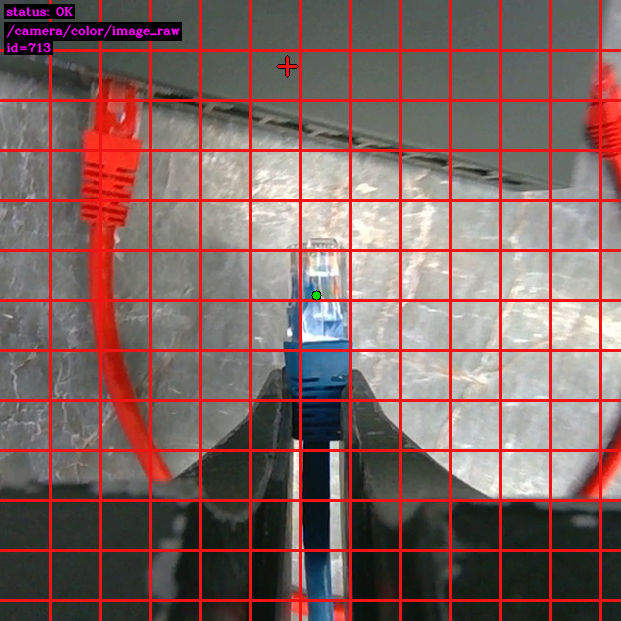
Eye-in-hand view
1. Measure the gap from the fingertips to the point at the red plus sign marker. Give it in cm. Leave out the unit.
8.0
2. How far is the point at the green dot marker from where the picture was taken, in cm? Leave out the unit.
12.2
